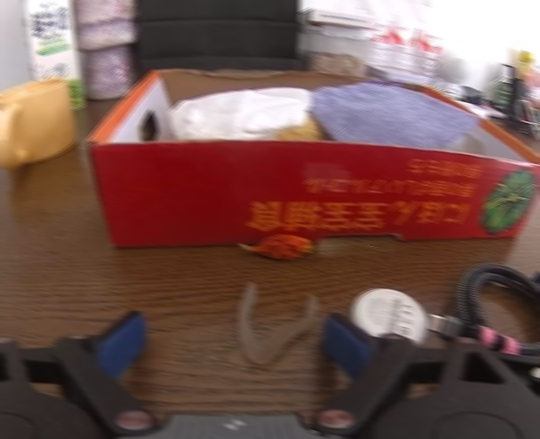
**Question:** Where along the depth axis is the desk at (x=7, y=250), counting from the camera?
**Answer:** Looks like 19.1 cm.

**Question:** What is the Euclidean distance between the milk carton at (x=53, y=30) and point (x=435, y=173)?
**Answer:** I get 52.4 cm.

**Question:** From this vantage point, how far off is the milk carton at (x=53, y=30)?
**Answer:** Roughly 38.3 cm from the viewpoint.

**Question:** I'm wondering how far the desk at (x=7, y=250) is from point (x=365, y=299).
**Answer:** About 23.4 cm, straight-line.

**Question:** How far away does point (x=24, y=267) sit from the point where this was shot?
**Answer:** It's about 17.9 cm away.

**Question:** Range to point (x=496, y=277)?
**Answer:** 18.9 cm from the camera.

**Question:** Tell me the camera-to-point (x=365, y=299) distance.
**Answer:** It's roughly 16.8 cm from the lens.

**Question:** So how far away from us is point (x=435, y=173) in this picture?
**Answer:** Maybe 19.4 cm.

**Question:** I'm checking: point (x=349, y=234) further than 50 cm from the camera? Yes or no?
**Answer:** No

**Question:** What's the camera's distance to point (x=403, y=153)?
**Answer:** 18.3 cm, roughly.

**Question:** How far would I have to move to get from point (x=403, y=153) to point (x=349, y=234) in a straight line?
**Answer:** Straight line: 6.9 cm.

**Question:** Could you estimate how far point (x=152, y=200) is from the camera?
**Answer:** Close to 18.2 cm.

